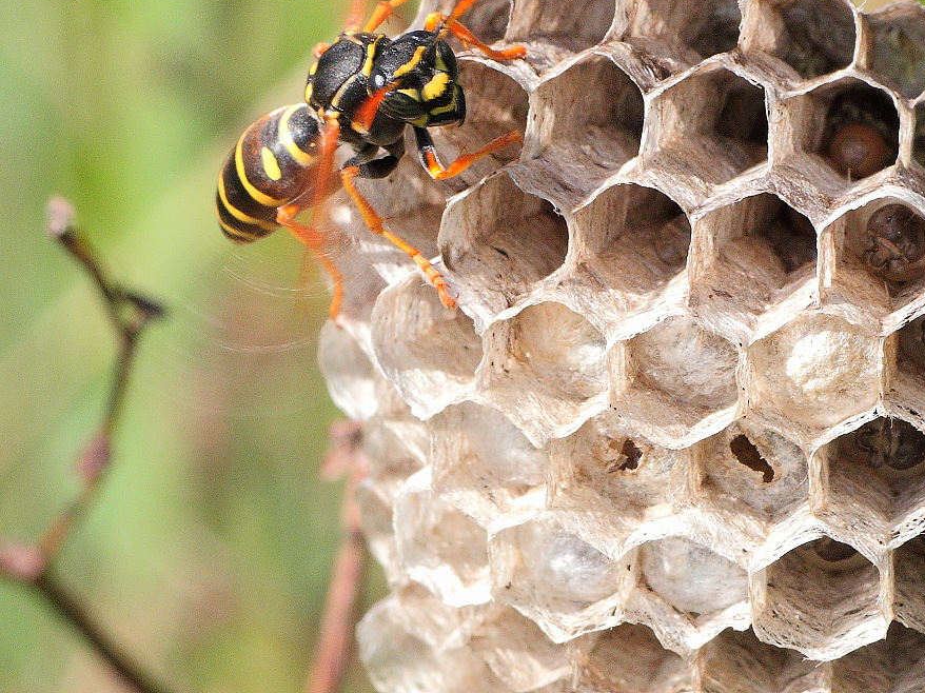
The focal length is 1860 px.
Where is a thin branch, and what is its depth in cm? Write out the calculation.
Location: (128, 337)
Endpoints: (46, 565), (72, 209)
Span in the image = sqrt((72 - 46)**2 + (565 - 209)**2) = 357 px
True span ~ 1.7 cm
Distance from the camera = focal length * true span / span in the image = 1860 * 1.7 / 357 = 8.9 cm
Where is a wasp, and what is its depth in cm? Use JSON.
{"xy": [356, 118], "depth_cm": 7.7}
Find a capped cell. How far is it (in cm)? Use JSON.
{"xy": [545, 370], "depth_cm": 7.6}
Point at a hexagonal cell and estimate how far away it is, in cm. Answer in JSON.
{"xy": [587, 123], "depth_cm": 7.7}
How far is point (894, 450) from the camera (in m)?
0.076
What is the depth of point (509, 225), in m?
0.077
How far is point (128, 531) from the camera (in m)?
0.111
